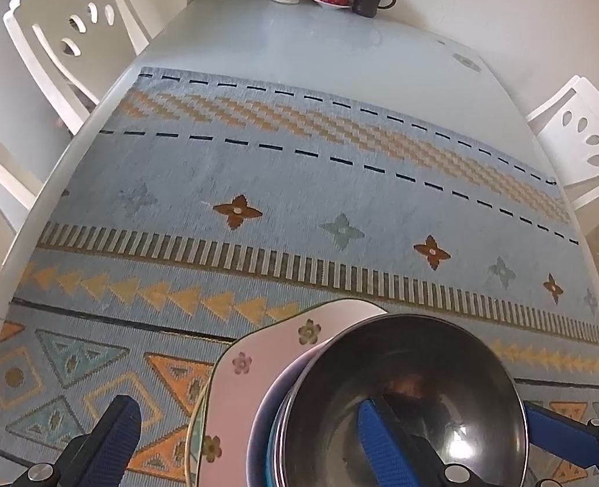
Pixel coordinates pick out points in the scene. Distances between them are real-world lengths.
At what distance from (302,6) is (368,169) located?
61.2 centimetres

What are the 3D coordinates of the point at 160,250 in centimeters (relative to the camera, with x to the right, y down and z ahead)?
(-11.4, 0.4, 28.0)

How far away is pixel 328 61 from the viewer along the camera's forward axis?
21.54 inches

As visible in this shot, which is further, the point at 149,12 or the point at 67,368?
the point at 149,12

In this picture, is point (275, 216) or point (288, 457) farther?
point (275, 216)

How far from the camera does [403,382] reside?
0.511 ft

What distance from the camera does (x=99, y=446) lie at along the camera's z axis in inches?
2.74

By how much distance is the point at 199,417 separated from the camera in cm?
17.9

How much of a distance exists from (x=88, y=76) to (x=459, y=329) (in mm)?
653

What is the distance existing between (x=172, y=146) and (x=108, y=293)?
0.179 metres

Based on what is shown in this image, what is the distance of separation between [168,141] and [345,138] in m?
0.203

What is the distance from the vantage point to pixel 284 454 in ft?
0.367

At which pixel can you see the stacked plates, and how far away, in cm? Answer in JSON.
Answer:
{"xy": [233, 442], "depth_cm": 17.1}

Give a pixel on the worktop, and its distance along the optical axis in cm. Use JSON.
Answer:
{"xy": [308, 36], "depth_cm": 60.5}

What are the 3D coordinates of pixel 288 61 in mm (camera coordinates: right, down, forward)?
(-7, -292, 518)

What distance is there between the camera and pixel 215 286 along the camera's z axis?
0.272 meters

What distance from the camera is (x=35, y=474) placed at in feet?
0.173

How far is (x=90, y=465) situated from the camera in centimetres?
6.2

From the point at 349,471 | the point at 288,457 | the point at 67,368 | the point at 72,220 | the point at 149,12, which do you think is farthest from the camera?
the point at 149,12
